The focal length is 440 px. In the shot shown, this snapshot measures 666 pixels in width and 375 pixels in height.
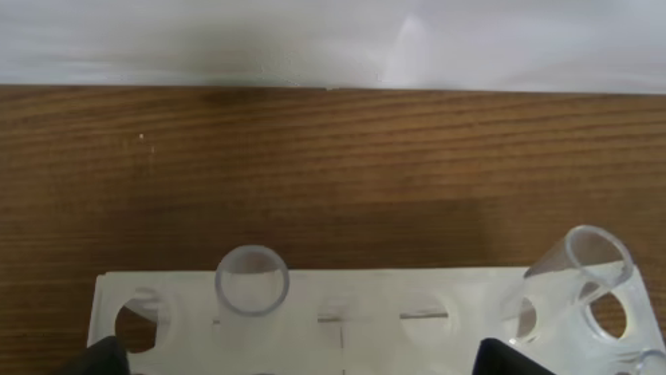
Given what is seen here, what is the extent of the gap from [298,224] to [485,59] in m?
0.15

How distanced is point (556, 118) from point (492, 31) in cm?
8.9

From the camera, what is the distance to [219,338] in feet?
0.42

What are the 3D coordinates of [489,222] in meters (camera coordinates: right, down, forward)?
(0.090, 0.021, 0.260)

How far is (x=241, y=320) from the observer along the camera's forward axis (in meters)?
0.13

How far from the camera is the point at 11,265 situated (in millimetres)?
209

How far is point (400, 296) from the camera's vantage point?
0.14 meters

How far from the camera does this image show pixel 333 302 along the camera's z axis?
0.453ft

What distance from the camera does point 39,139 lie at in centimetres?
24.1

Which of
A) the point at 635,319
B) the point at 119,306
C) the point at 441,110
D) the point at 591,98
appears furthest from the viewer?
the point at 591,98

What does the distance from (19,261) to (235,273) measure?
0.498 ft

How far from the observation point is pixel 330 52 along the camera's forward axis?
25.4 cm

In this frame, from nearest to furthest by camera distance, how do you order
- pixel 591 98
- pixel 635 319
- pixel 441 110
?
1. pixel 635 319
2. pixel 441 110
3. pixel 591 98

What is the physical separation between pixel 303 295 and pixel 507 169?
0.618 ft

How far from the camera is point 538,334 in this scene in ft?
0.47

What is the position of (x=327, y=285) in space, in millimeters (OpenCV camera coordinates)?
(-2, 32, 140)

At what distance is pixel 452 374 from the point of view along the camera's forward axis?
0.13 m

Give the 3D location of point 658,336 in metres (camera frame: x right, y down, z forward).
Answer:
(0.106, 0.049, 0.148)

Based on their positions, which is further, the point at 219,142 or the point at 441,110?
the point at 441,110

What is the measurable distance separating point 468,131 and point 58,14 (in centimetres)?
24.2

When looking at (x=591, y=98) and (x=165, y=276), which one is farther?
(x=591, y=98)

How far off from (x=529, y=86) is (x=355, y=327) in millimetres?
232
